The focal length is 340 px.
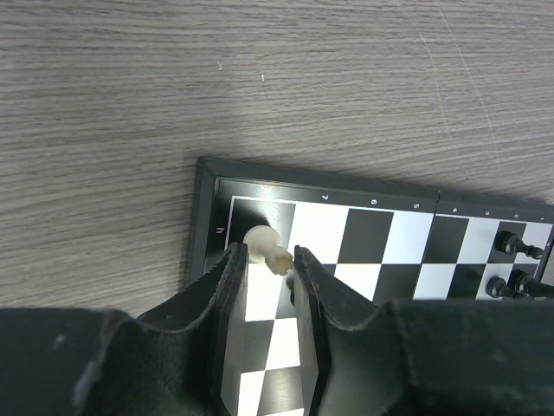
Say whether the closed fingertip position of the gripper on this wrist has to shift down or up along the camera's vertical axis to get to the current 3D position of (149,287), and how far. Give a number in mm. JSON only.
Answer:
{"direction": "down", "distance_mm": 20}

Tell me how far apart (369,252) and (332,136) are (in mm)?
68

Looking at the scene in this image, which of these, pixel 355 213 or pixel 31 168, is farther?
pixel 355 213

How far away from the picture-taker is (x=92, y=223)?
14.8 centimetres

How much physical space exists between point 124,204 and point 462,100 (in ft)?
0.675

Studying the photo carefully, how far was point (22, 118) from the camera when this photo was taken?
0.129 metres

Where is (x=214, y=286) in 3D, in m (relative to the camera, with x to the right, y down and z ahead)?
(-0.018, 0.021, 0.094)

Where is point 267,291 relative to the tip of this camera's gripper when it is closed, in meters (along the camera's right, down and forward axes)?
(-0.002, 0.023, 0.024)

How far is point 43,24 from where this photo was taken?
0.124 m

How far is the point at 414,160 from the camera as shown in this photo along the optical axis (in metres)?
0.209

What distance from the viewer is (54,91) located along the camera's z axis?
0.130m

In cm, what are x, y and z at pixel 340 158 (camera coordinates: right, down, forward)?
(3.5, -2.8, 18.8)

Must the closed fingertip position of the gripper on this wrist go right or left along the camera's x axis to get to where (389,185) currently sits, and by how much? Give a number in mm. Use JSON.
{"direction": "right", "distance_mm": 65}

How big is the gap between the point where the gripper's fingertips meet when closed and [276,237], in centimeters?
1.3

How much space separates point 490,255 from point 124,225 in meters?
0.237

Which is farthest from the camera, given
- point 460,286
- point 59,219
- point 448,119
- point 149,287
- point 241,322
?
point 460,286

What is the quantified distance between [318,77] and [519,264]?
214mm

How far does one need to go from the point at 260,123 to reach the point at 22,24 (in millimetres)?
98

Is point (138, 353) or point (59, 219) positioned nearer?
point (138, 353)

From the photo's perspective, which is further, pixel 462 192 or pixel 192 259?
pixel 462 192

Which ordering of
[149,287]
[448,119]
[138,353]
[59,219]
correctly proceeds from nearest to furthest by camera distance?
[138,353]
[59,219]
[149,287]
[448,119]

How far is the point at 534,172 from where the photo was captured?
0.259 m

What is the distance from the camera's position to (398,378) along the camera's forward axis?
37mm

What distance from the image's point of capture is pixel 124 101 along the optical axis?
0.461 ft

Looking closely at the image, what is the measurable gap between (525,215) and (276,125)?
0.655ft

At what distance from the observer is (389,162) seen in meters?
0.202

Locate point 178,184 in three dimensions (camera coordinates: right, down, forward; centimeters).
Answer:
(-4.6, -1.2, 15.8)
